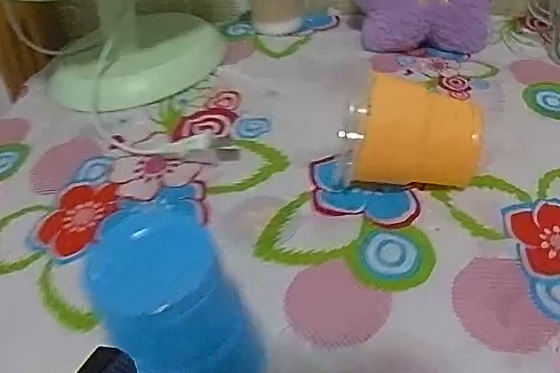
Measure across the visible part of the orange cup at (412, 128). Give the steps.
Real span ≈ 6.0 cm
Edges: (405, 184), (418, 83)
Span in the image = sqrt((418 - 405)^2 + (184 - 83)^2) = 102 px
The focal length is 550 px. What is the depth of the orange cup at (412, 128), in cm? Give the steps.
Depth = focal length * real span / span in the image = 550 * 6.0 / 102 = 32.4 cm
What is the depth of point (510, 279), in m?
0.287
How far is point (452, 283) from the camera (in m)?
0.285
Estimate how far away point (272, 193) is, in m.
0.343
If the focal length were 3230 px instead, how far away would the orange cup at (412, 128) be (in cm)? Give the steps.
Depth = focal length * real span / span in the image = 3230 * 6.0 / 102 = 190.0 cm
